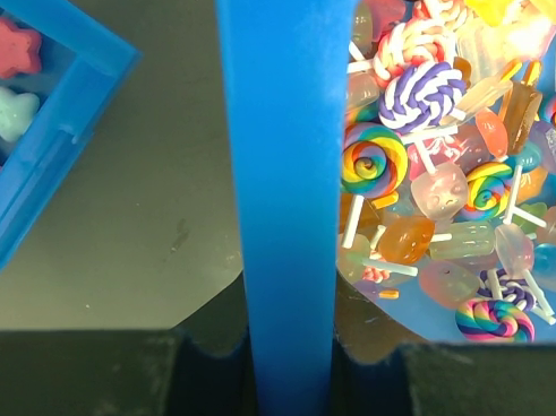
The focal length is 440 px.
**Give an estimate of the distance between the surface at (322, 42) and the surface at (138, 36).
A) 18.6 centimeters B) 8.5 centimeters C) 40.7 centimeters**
A)

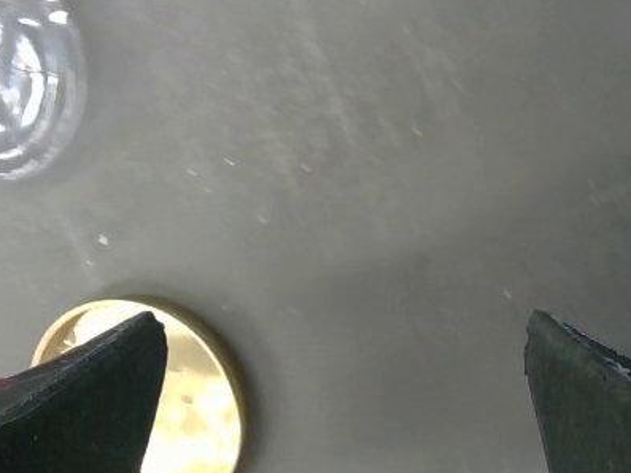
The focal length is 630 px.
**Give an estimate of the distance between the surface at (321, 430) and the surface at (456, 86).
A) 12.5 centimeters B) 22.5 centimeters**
A)

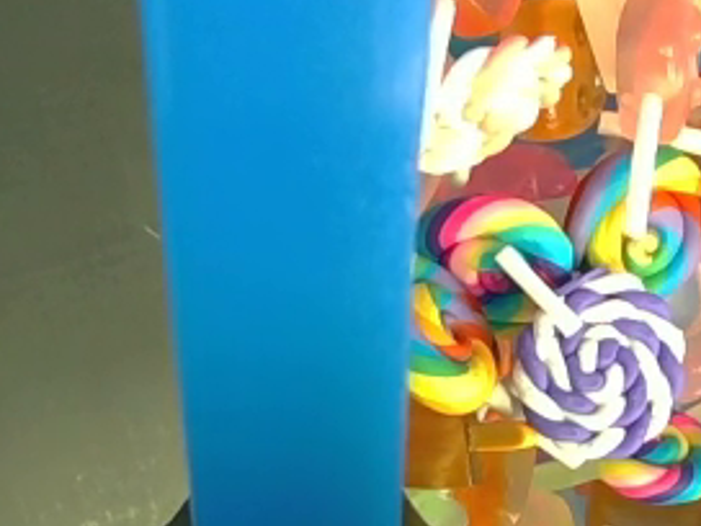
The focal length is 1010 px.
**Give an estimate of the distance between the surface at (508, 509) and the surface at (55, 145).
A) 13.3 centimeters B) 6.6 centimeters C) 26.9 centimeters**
A)

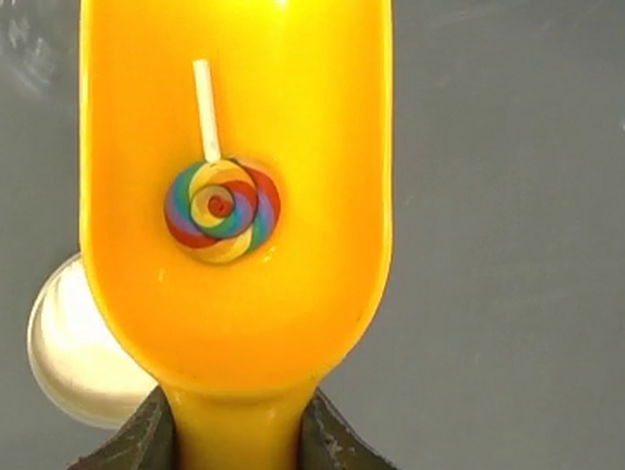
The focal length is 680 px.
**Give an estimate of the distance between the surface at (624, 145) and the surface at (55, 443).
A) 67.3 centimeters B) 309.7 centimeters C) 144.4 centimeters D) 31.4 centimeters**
D)

